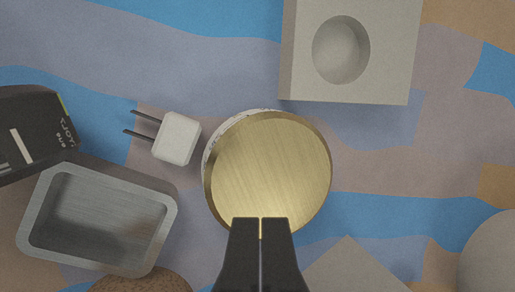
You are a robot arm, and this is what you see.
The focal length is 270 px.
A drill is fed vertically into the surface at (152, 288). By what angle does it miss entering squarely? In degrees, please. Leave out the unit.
88
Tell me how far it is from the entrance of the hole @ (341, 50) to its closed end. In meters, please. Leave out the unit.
0.012
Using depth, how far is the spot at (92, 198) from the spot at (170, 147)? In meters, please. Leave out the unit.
0.060
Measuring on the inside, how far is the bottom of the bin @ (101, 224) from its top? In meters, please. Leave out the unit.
0.018
